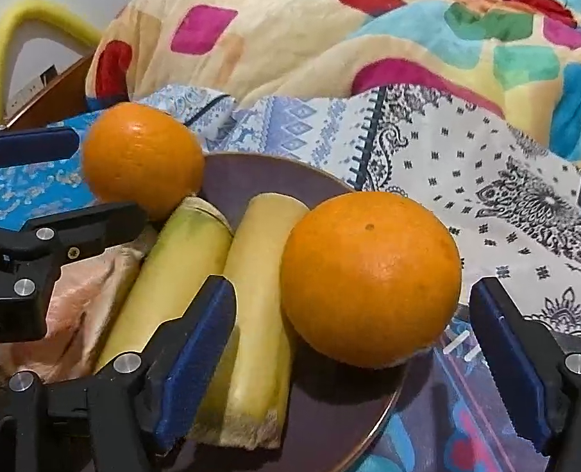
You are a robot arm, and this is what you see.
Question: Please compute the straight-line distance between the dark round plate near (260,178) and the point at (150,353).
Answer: 146 mm

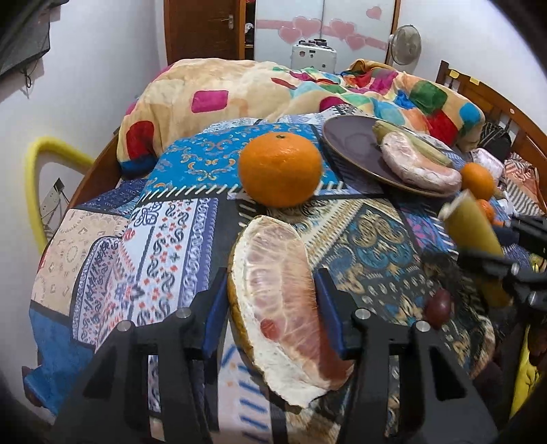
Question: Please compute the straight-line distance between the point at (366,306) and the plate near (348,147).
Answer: 184 mm

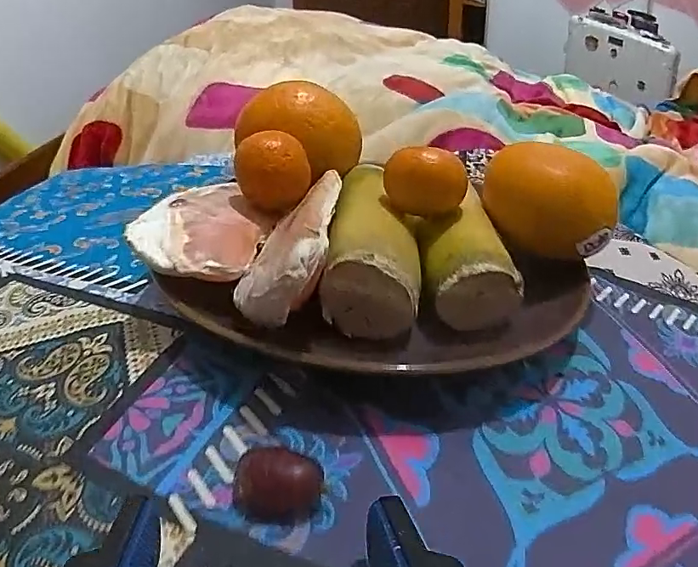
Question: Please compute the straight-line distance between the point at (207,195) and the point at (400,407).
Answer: 128 mm

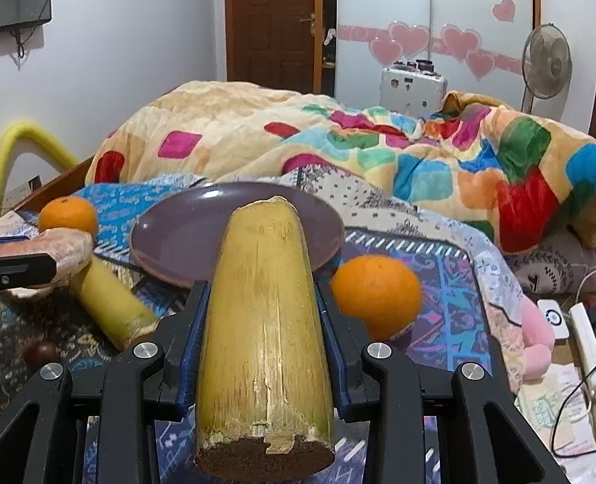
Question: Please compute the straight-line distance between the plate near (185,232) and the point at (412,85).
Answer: 1599 mm

